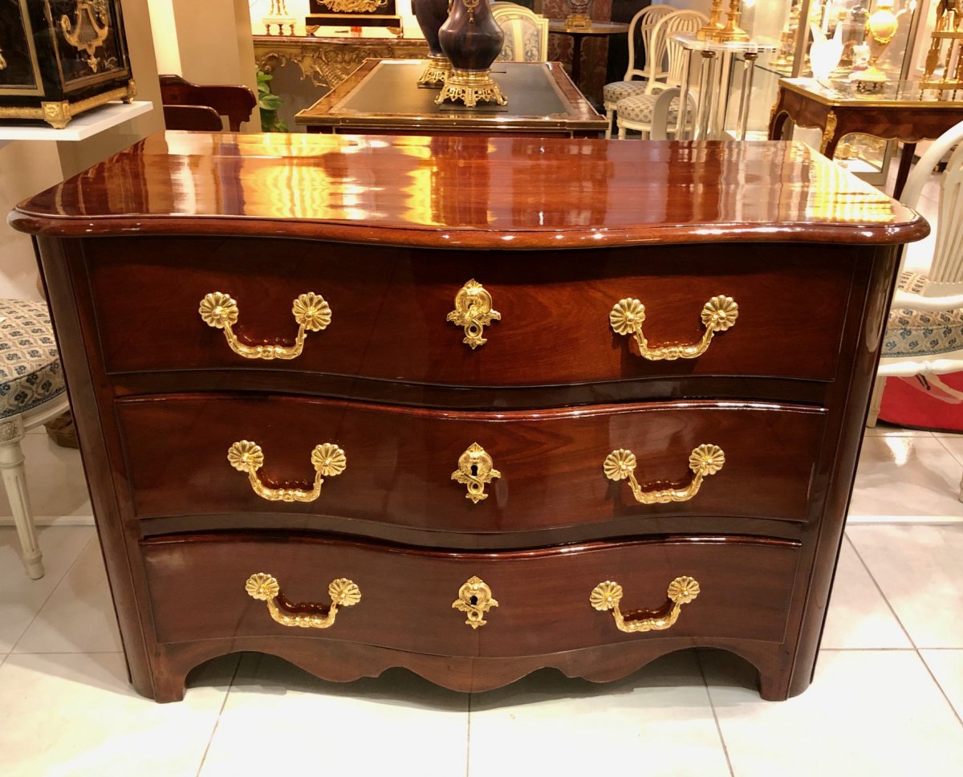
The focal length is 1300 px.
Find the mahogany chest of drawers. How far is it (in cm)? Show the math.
Pixel: (469, 396)
Edges: (71, 396), (867, 402)
Span in pixels = sqrt((867 - 71)**2 + (402 - 396)**2) = 796 px
True span ~ 118.9 cm
Depth = focal length * true span / span in pixels = 1300 * 118.9 / 796 = 194.2 cm
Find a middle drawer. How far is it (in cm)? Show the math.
Pixel: (468, 461)
Edges: (126, 457), (814, 461)
Span in pixels = sqrt((814 - 126)**2 + (461 - 457)**2) = 688 px
True span ~ 103.7 cm
Depth = focal length * true span / span in pixels = 1300 * 103.7 / 688 = 195.9 cm
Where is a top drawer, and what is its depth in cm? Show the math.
Pixel: (424, 300)
Edges: (95, 307), (841, 312)
Span in pixels = sqrt((841 - 95)**2 + (312 - 307)**2) = 746 px
True span ~ 106.0 cm
Depth = focal length * true span / span in pixels = 1300 * 106.0 / 746 = 184.7 cm
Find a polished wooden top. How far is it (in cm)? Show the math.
Pixel: (467, 193)
Edges: (29, 199), (925, 226)
Span in pixels = sqrt((925 - 29)**2 + (226 - 199)**2) = 896 px
True span ~ 132.7 cm
Depth = focal length * true span / span in pixels = 1300 * 132.7 / 896 = 192.5 cm
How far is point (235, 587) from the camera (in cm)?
208.4
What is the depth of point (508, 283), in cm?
180.8
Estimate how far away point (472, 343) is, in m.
1.83
